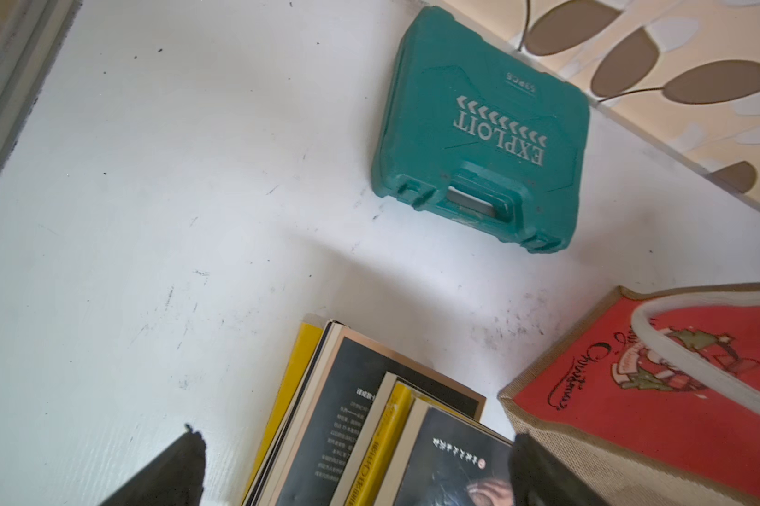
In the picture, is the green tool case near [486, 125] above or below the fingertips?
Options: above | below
above

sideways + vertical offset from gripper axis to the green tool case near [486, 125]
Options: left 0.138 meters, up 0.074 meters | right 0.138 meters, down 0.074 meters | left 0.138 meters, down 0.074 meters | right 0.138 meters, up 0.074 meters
right 0.138 meters, up 0.074 meters

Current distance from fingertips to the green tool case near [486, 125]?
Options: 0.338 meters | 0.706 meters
0.338 meters

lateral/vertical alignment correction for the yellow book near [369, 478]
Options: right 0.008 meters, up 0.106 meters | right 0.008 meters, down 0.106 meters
right 0.008 meters, down 0.106 meters

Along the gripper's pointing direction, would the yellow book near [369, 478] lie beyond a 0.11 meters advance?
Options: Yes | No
No

